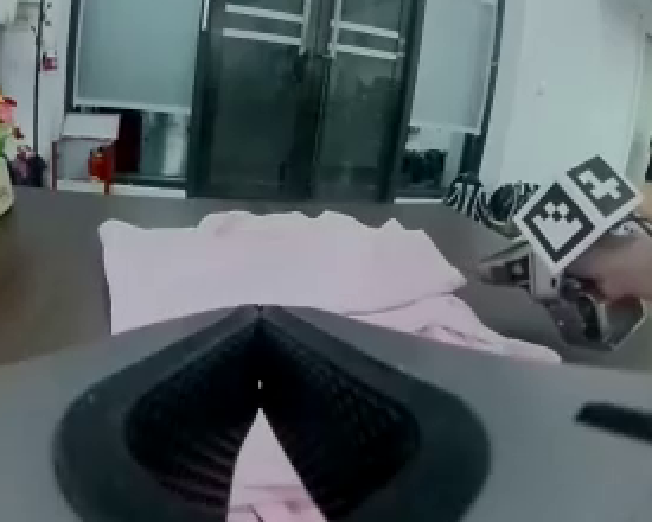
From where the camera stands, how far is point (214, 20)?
75.55 inches

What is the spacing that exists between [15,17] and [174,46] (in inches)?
41.99

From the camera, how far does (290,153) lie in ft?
8.508

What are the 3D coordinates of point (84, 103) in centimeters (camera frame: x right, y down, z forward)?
(-165.6, -98.9, 193.1)

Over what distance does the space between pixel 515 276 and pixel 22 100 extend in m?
2.459

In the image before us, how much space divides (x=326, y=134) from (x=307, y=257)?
2.342m

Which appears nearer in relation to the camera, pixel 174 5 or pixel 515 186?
pixel 174 5

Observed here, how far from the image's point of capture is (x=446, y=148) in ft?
10.467

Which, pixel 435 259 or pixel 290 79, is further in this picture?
pixel 290 79

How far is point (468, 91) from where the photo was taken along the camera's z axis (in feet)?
9.572

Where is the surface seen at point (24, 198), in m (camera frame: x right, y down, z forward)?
(-0.468, -0.065, 0.444)

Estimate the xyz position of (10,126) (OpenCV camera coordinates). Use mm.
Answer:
(-402, -142, 328)

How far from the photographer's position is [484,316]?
0.432m

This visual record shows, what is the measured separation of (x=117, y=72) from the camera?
1.906m

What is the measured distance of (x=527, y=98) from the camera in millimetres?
2779

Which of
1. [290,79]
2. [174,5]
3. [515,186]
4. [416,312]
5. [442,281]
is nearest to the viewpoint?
[416,312]

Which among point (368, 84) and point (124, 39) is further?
point (368, 84)

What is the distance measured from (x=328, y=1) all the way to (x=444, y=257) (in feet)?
7.768

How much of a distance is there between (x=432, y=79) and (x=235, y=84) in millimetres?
1658

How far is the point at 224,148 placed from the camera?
7.889 feet

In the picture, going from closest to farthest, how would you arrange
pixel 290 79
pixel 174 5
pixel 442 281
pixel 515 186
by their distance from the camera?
pixel 442 281 → pixel 174 5 → pixel 290 79 → pixel 515 186

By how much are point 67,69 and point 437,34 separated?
290.2cm

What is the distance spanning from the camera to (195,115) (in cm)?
215.5
